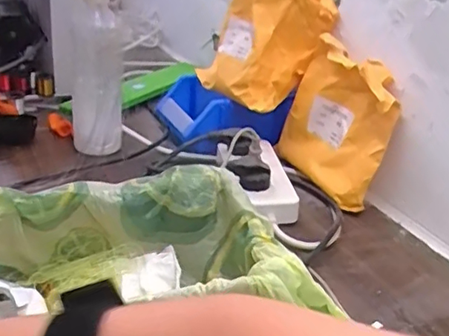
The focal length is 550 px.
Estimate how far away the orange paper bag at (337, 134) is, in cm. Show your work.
Opposite edges: (378, 60), (327, 193)
Physical span ≈ 17.4 cm
Span in the image = √((378 - 327)² + (193 - 60)²) = 142 px
Depth = focal length · physical span / span in the image = 550 · 17.4 / 142 = 67.4 cm
